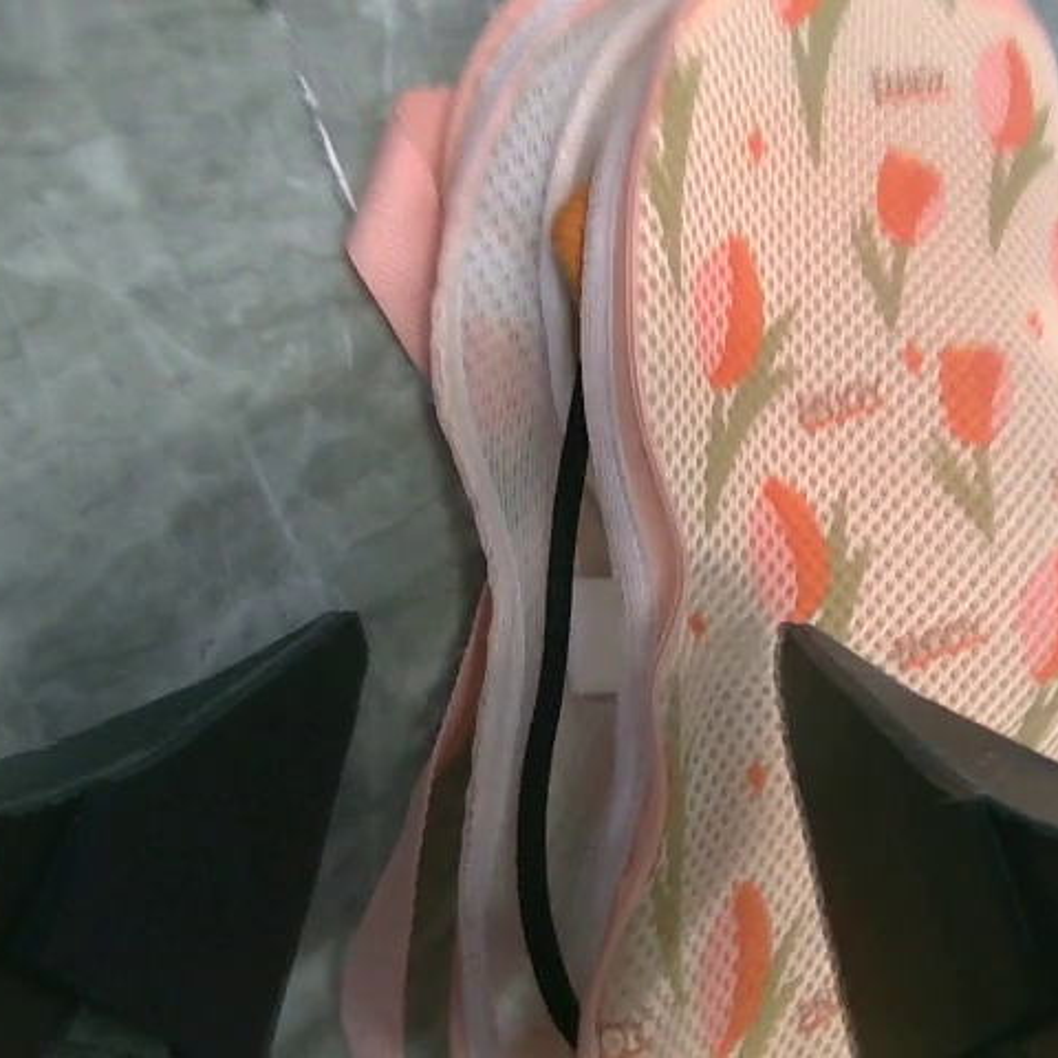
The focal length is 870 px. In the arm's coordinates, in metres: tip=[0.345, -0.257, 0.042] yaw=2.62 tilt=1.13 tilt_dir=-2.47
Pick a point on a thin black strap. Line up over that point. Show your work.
Thin black strap: at (554, 728)
Where the gripper would land: (540, 636)
Gap right in the picture ≈ 0.002 m
Gap up in the picture ≈ -0.016 m
Picture right, in the arm's axes = (cos(yaw), sin(yaw)) = (cos(2.62), sin(2.62)) = (-0.867, 0.498)
Picture up, in the arm's axes = (-sin(yaw), cos(yaw)) = (-0.498, -0.867)
Move = gap right × picture right + gap up × picture up = 0.002 × (-0.867, 0.498) + (-0.016) × (-0.498, -0.867) = (0.006, 0.015) m
Target = tip + move = (0.345, -0.257) + (0.006, 0.015) = (0.351, -0.242) m
Distance to move = √(0.006² + 0.015²) = 0.016 m
Lined up already (within 0.02 m)? 0.016 < 0.02, so yes
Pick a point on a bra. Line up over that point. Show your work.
Bra: at (571, 228)
Where the gripper would land: (540, 636)
Gap right in the picture ≈ -0.008 m, ignoring height (the point only appears right of the landing spot because of the viewpoint)
Gap up in the picture ≈ 0.068 m
Picture right, in the arm's axes = (cos(yaw), sin(yaw)) = (cos(2.62), sin(2.62)) = (-0.867, 0.498)
Picture up, in the arm's axes = (-sin(yaw), cos(yaw)) = (-0.498, -0.867)
Move = gap right × picture right + gap up × picture up = -0.008 × (-0.867, 0.498) + 0.068 × (-0.498, -0.867) = (-0.027, -0.063) m
Target = tip + move = (0.345, -0.257) + (-0.027, -0.063) = (0.318, -0.320) m
Distance to move = √((-0.027)² + (-0.063)²) = 0.069 m
Lined up already (within 0.02 m)? 0.069 ≥ 0.02, so no
